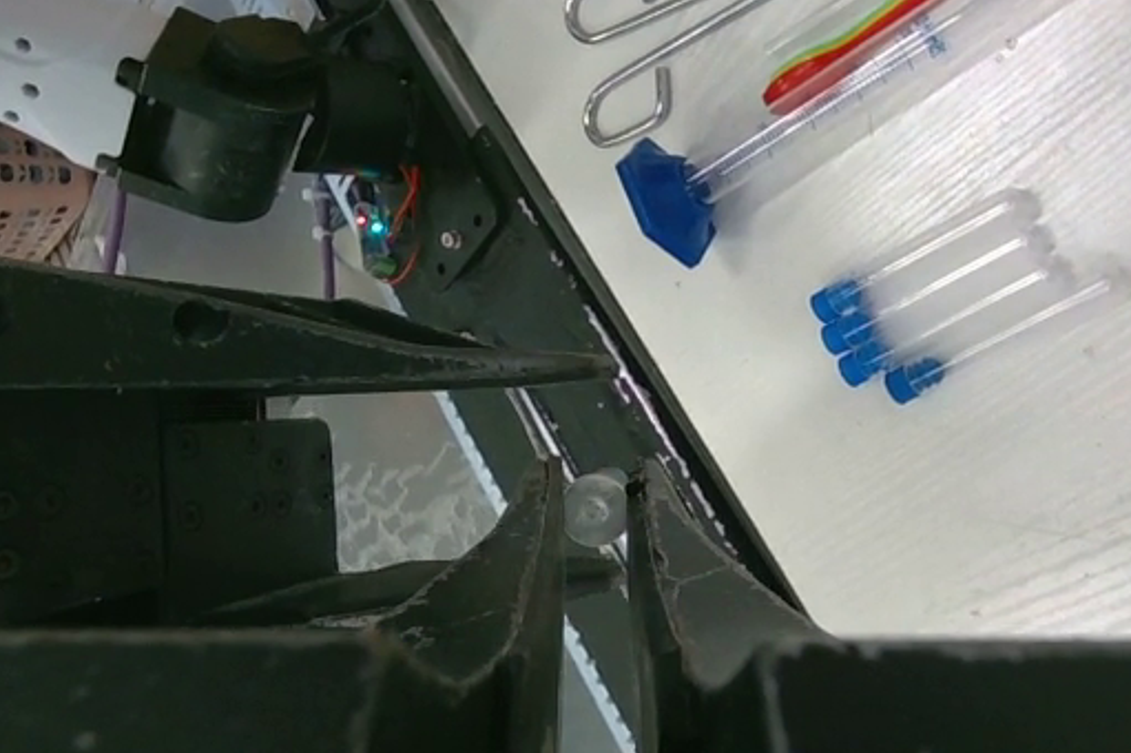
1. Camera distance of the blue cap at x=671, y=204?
The blue cap at x=671, y=204 lies at roughly 33.5 centimeters from the camera.
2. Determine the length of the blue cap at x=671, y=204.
Tip to tip, the blue cap at x=671, y=204 measures about 4.8 centimeters.
